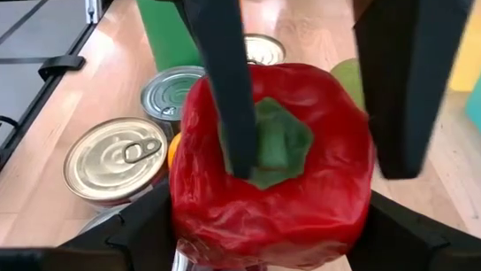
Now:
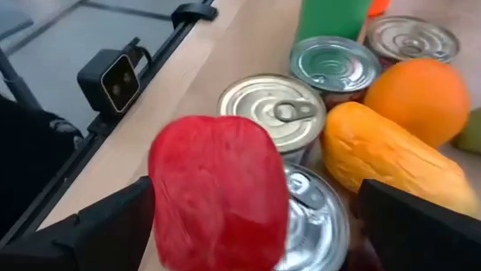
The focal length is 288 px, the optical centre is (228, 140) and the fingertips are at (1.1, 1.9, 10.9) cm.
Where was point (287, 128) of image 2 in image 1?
[136, 169]
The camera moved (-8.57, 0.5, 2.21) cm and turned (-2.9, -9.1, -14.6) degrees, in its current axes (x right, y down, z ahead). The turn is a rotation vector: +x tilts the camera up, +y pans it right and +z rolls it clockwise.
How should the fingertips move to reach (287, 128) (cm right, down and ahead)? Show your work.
Same point in image 1: (136, 169)
Lens distortion: small
Corrected for the turn = (136, 169) rotated by (2.9, 9.1, 14.6) degrees = (182, 136)
Shift in x = 182 − 287 = -105 px
Pixels from centre = 182 − 228 = -46 px
Depth = (focal length × move right − pixels from centre × move ahead) ÷ shift = (288 × (-8.57) − (-46) × 2.21) ÷ (-105) = (-2468.16 − (-101.66)) ÷ (-105) = -2366.5 ÷ (-105) = 22.5 cm
Right of the camera = (x − centre x) × depth ÷ focal length = (287 − 228) × 22.5 ÷ 288 = 4.6 cm
Down from the camera = (y − centre y) × depth ÷ focal length = (128 − 140) × 22.5 ÷ 288 = -0.9 cm
Offset = (right, down, depth) − fingertips = (4.6, -0.9, 22.5) − (1.1, 1.9, 10.9) = (3.5, -2.8, 11.6) cm
If I closed now, would that point be between the fingertips? no
